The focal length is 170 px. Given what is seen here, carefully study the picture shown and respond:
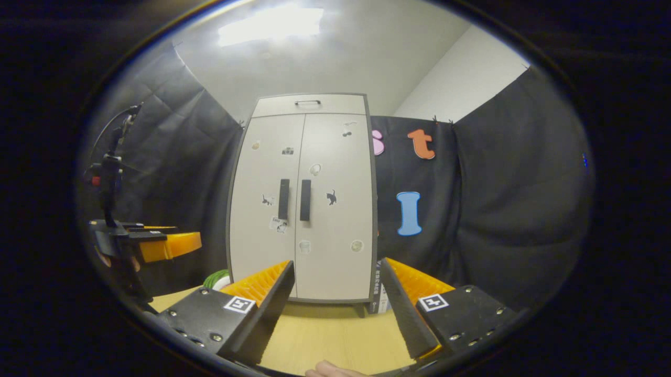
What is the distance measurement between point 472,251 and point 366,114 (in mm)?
1120

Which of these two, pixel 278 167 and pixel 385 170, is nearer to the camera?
pixel 278 167

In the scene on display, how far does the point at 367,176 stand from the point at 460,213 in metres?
0.893

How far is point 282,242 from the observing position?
19.23 inches

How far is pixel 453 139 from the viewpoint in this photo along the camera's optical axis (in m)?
1.036

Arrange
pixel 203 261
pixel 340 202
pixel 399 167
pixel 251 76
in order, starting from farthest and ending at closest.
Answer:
pixel 251 76
pixel 399 167
pixel 203 261
pixel 340 202

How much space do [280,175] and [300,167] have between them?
7.4 cm

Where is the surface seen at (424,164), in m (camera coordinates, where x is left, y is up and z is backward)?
(-0.615, 0.222, -1.038)

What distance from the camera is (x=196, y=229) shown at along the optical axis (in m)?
0.659

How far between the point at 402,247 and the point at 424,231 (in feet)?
0.605

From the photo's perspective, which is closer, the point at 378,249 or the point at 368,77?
the point at 378,249

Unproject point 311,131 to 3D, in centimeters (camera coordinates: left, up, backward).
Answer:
(9.6, 26.2, -59.6)

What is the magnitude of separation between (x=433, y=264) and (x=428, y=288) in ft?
3.793

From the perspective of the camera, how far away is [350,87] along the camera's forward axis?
1.820 meters

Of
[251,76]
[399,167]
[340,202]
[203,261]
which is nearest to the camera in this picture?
[340,202]

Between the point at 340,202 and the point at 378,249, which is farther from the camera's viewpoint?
the point at 378,249

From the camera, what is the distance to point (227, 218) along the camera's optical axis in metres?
0.479

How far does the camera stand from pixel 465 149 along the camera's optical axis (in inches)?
36.63

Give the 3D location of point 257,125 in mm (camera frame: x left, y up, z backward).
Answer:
(324, 311, -589)

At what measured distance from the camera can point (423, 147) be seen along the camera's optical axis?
1.063m

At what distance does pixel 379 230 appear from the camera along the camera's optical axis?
3.236 feet

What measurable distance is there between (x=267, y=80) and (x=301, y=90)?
0.509 meters

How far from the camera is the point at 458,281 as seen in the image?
2.620 ft
